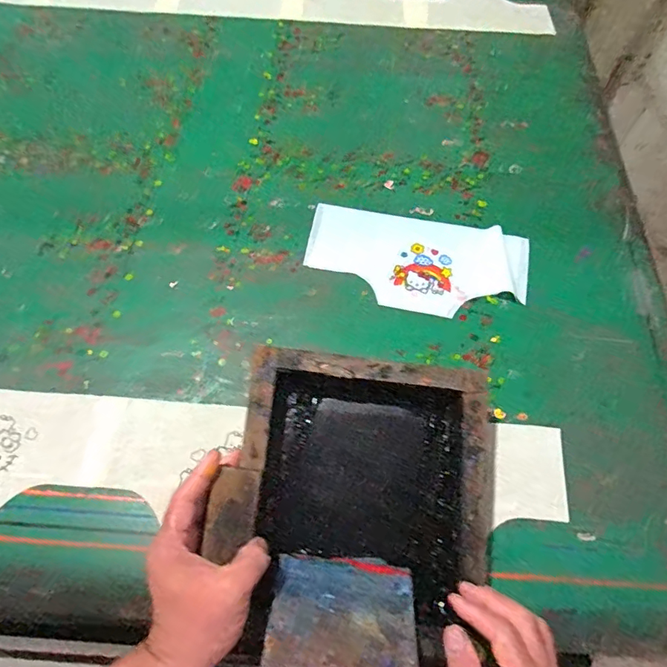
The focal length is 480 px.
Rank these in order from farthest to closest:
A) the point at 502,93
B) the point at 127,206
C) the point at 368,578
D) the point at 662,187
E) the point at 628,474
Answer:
1. the point at 662,187
2. the point at 502,93
3. the point at 127,206
4. the point at 628,474
5. the point at 368,578

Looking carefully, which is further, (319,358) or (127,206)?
(127,206)

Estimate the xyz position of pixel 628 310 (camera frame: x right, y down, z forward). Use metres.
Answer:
(0.393, -0.030, 0.640)

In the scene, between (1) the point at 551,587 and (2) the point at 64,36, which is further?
(2) the point at 64,36

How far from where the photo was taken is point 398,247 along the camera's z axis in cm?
67.0

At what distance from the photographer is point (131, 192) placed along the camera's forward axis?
2.292 ft

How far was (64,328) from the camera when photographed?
1.959ft

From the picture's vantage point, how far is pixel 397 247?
2.200 ft

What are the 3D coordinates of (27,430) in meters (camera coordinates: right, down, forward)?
(-0.344, 0.109, 0.542)

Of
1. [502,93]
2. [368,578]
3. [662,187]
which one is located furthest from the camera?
[662,187]

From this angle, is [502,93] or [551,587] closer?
[551,587]

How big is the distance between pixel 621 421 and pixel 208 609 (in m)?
0.501

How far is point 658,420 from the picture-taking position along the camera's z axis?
582 mm

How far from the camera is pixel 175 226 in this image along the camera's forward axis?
0.681 metres

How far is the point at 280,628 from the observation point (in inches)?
15.69

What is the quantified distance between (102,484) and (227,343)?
0.207 m

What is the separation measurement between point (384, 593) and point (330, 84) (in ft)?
2.550

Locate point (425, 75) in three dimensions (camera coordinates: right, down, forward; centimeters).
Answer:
(16.1, -45.0, 84.0)

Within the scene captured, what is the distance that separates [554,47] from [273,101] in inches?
20.92

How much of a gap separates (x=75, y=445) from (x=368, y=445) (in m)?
0.325

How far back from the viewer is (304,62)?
2.816ft

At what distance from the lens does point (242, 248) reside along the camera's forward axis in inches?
26.34

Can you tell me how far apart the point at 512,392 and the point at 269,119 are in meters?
0.565
